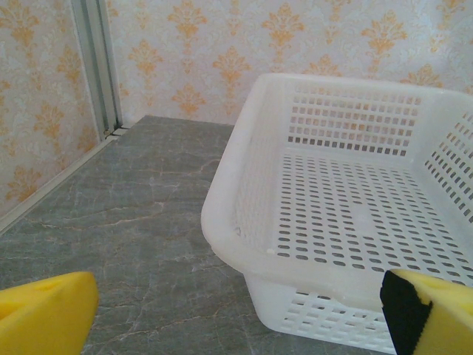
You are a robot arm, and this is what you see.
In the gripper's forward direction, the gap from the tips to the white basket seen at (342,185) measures 244 millimeters.
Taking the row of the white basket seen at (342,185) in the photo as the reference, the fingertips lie below it.
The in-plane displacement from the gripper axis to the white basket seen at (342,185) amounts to 127 millimeters right and 88 millimeters down.
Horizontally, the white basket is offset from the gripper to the right.
